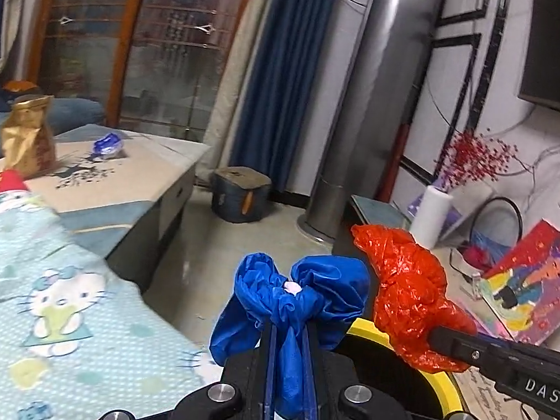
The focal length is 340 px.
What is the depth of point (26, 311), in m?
0.25
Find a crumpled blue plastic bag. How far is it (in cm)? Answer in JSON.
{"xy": [291, 305], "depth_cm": 11.0}
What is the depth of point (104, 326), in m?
0.27
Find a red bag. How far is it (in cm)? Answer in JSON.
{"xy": [408, 299], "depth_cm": 19.7}
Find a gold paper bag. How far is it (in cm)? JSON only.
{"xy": [26, 139], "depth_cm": 73.4}
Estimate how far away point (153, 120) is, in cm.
221.6
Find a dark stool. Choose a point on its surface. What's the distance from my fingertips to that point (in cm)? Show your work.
Where the fingertips would meet: at (288, 331), depth ~ 13.1 cm
Dark stool: at (240, 192), depth ~ 176.3 cm
Ahead = object depth - fingertip depth = 176.3 - 13.1 = 163.2 cm
Right of the fingertips ~ -25.8 cm
Down from the fingertips ~ -30.4 cm
Straight-line distance = sqrt(ahead**2 + right**2 + down**2) = sqrt(163.2**2 + (-25.8)**2 + (-30.4)**2) = 168.0 cm
